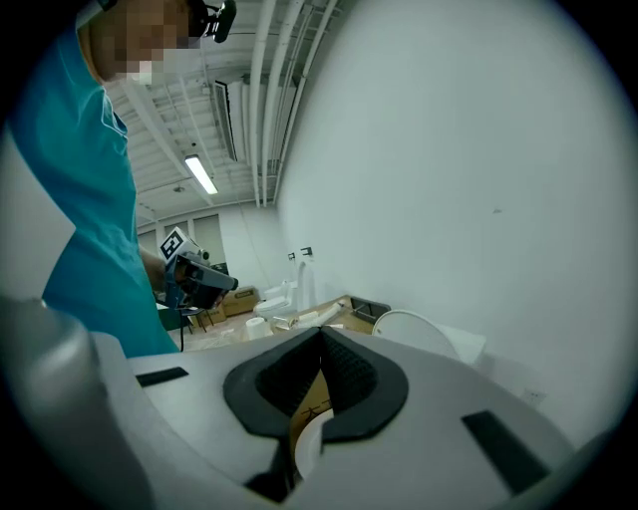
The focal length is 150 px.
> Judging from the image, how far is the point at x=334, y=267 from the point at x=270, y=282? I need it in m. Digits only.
2.95
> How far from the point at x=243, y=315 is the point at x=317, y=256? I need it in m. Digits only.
2.71
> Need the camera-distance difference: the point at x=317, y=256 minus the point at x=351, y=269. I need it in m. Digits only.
0.62
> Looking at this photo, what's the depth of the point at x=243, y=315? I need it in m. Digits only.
3.15
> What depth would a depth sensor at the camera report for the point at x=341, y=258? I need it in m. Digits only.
1.18
